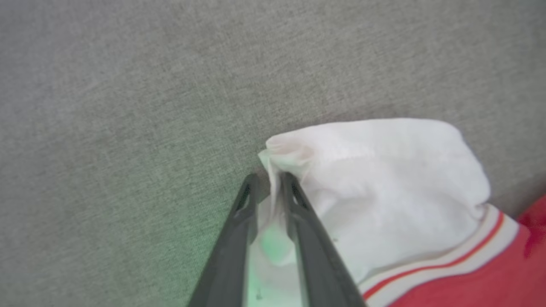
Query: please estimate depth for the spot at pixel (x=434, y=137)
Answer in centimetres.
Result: 10.6
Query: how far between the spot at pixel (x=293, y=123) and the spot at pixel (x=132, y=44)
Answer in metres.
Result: 0.097
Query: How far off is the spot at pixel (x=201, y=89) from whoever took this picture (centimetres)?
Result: 11.3
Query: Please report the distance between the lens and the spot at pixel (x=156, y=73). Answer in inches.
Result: 4.4
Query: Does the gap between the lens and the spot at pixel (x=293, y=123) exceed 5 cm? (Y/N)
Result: Y.
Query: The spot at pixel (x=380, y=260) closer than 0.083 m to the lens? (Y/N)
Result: N.
